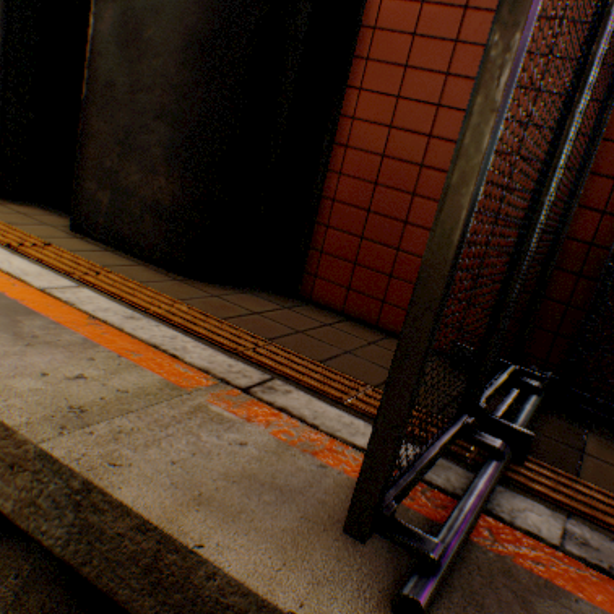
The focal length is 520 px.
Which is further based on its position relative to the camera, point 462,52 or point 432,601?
point 462,52

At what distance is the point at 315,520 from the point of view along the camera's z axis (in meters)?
1.55

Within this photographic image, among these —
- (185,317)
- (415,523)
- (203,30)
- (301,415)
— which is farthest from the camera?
(203,30)

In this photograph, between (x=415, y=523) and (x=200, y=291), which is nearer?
(x=415, y=523)

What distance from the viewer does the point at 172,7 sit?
3.63 metres

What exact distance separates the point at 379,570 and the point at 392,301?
93.5 inches

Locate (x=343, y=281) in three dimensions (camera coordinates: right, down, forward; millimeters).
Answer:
(288, -170, 3798)

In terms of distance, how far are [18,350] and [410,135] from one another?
254 cm

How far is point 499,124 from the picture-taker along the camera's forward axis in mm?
1079

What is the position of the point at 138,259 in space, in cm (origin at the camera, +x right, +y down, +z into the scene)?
(-121, -33, 406)

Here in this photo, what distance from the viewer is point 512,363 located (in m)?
3.05

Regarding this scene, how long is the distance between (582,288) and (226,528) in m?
2.48

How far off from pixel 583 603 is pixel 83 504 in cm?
151

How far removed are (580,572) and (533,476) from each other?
1.67 feet

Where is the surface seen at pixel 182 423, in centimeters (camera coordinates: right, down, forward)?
(-44, 43, 195)

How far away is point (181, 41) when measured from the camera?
362cm

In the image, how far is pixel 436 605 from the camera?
1305 millimetres

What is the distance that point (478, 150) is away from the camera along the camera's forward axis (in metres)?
1.07

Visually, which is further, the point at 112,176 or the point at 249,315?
the point at 112,176

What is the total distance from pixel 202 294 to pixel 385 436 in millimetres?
2474

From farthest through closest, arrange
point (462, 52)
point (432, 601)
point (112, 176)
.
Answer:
point (112, 176), point (462, 52), point (432, 601)

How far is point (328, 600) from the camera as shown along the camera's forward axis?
4.15ft

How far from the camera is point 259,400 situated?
7.40 feet
